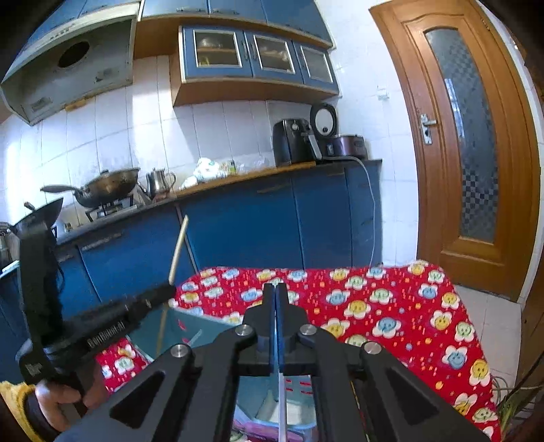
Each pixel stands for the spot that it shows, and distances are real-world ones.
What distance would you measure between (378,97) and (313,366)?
1497mm

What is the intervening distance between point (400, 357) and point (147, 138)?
1290 millimetres

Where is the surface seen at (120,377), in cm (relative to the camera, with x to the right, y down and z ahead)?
(-22.6, 20.9, 19.1)

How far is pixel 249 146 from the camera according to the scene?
1.24 m

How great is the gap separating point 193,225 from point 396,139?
1248 mm

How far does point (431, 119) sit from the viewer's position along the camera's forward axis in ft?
2.56

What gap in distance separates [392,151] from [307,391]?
1385mm

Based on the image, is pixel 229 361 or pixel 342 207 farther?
pixel 342 207

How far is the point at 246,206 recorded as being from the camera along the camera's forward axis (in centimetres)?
75.3

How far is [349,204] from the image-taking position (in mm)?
1088

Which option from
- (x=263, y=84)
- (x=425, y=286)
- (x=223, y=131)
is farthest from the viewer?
(x=223, y=131)

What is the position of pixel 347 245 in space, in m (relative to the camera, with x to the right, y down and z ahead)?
(0.431, 0.056, 1.147)

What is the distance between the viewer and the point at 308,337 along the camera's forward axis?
76 millimetres

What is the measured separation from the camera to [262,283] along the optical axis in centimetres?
41.8

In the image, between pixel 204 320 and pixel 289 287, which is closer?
pixel 204 320

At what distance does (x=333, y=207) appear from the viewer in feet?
3.35

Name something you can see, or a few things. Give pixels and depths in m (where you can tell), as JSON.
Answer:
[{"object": "thin white stick", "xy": [281, 408]}, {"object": "blue holder", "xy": [194, 326], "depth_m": 0.183}]

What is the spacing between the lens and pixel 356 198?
111.7cm
